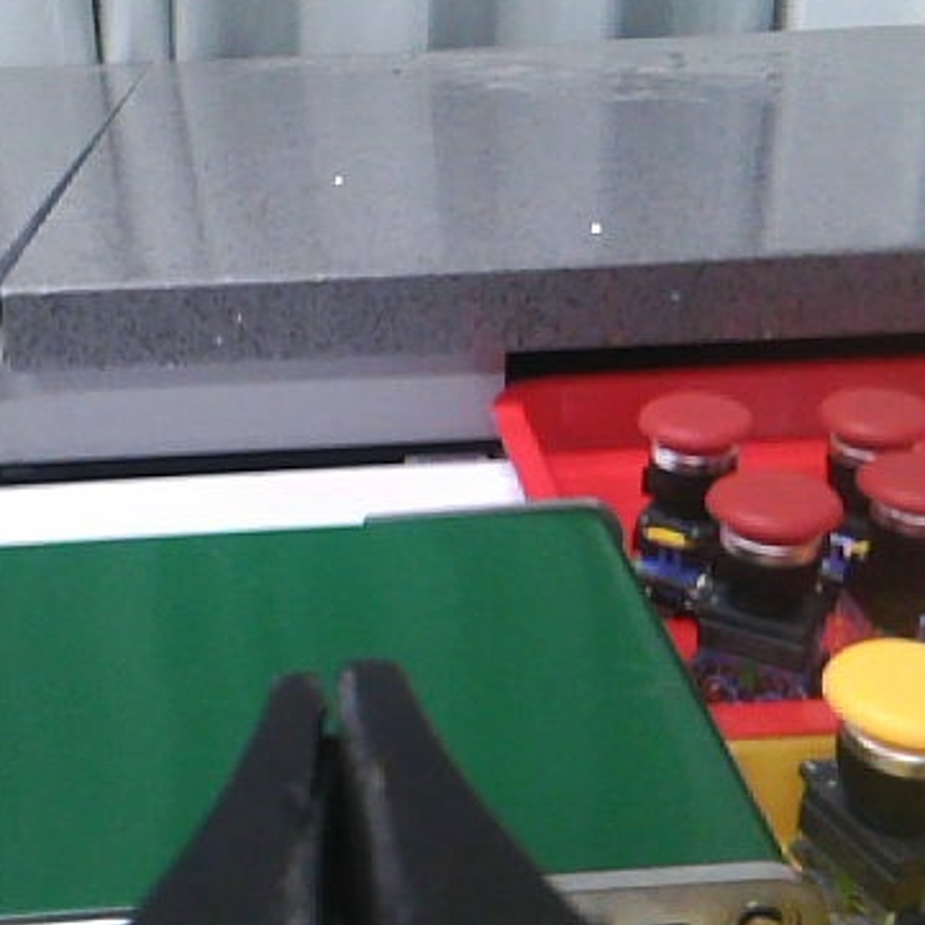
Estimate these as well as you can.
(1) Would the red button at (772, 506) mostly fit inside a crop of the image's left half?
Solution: No
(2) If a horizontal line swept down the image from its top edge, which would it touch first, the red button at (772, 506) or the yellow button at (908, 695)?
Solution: The red button
